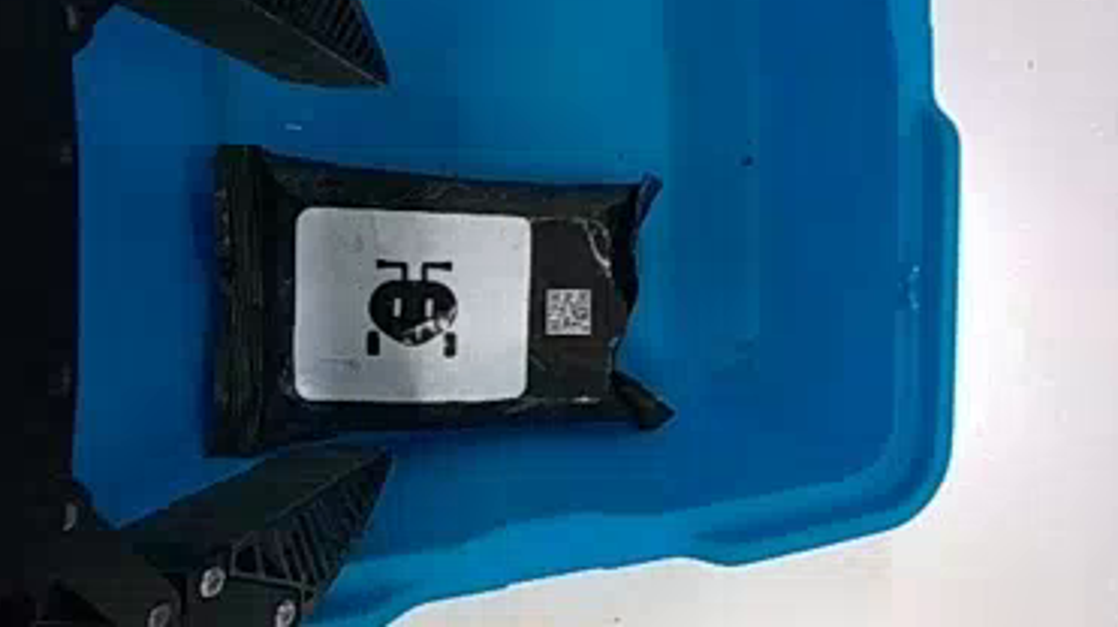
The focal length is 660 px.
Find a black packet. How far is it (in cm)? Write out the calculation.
Location: (429, 293)
Edges: (221, 299), (631, 309)
Size in the image = √((631 - 221)² + (309 - 299)²) = 410 px
Real size ≈ 12.0 cm
Distance from the camera = focal length × real size / size in the image = 660 × 12.0 / 410 = 19.3 cm
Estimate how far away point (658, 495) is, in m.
0.177
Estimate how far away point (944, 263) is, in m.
0.191
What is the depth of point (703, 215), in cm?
24.6
